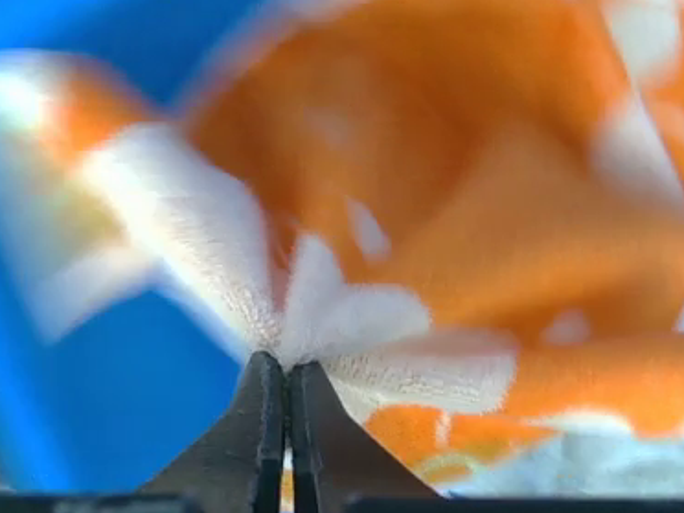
measured depth of the point at (576,403): 22.6 cm
est. distance the point at (54,159) to the point at (96,171): 2.3 cm
the point at (497,385) camera range: 21.8 cm
farther one between the point at (330,466) and the point at (190,341): The point at (190,341)
